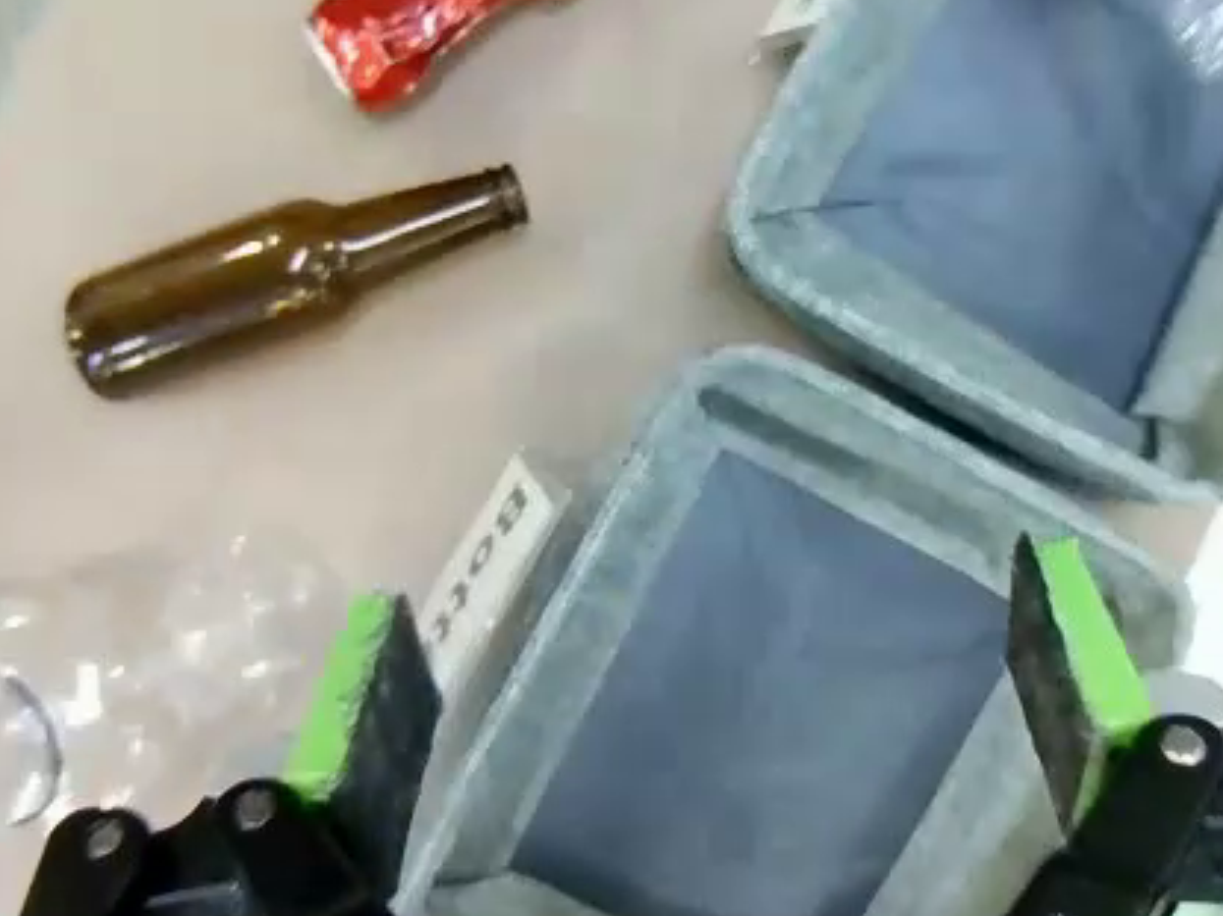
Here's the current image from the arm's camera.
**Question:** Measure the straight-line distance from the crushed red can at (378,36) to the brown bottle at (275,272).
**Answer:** Around 10.1 cm.

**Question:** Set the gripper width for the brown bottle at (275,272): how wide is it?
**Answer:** Around 4.7 cm.

